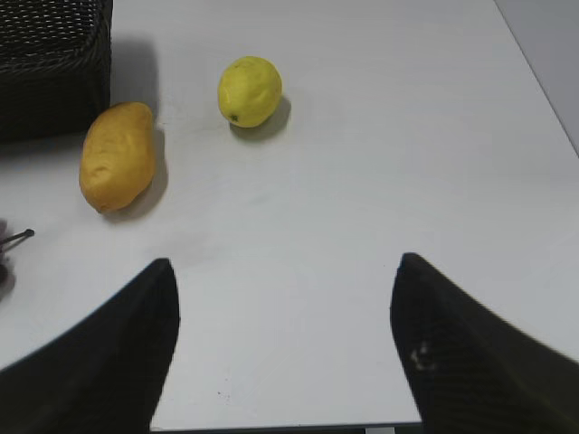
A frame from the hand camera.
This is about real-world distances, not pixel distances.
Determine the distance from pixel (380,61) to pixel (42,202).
About 34.8cm
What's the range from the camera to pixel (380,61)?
About 45.9cm
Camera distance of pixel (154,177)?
About 39.3cm
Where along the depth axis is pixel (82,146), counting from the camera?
About 42.0cm
